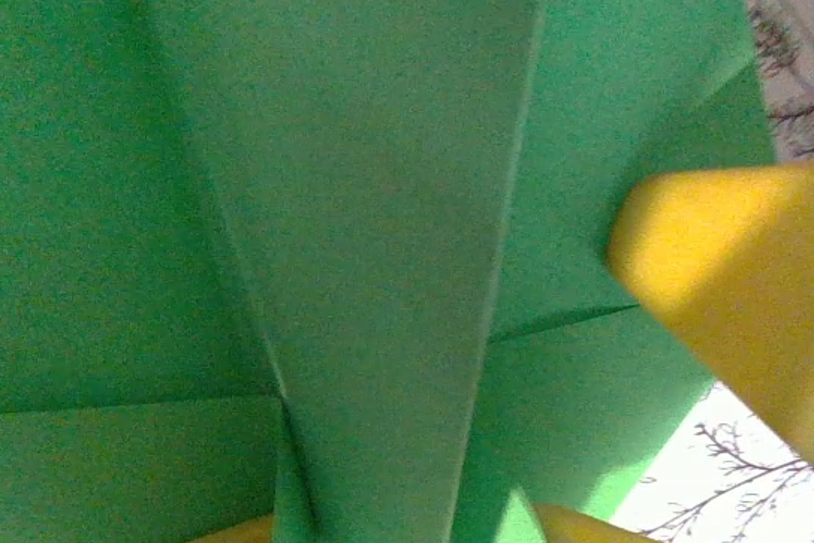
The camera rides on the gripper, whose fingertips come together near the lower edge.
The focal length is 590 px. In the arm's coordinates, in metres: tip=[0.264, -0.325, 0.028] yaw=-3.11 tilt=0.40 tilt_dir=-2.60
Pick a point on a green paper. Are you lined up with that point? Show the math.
Green paper: at (48, 500)
Going straight down, the gripper lands at: (415, 535)
Gap right in the picture ≈ -0.052 m
Gap up in the picture ≈ 0.014 m
Picture right, in the arm's axes = (cos(yaw), sin(yaw)) = (cos(-3.11), sin(-3.11)) = (-1.000, -0.032)
Picture up, in the arm's axes = (-sin(yaw), cos(yaw)) = (0.032, -1.000)
Move = gap right * picture right + gap up * picture up = -0.052 * (-1.000, -0.032) + 0.014 * (0.032, -1.000) = (0.052, -0.012) m
Goal = tip + move = (0.264, -0.325) + (0.052, -0.012) = (0.316, -0.337) m
Length of the move = sqrt(0.052^2 + (-0.012)^2) = 0.053 m
Lined up (within 0.02 m)? 0.053 >= 0.02, so no
